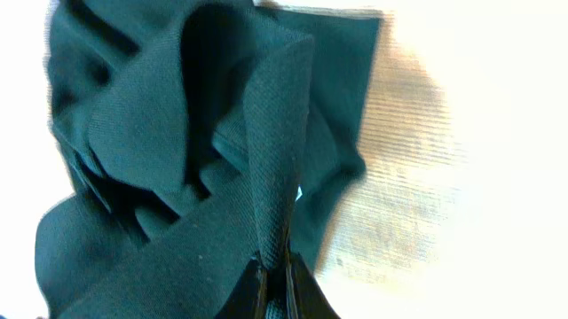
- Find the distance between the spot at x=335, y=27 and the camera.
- 154 millimetres
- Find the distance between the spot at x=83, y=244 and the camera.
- 222 millimetres
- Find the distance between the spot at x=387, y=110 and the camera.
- 160 millimetres
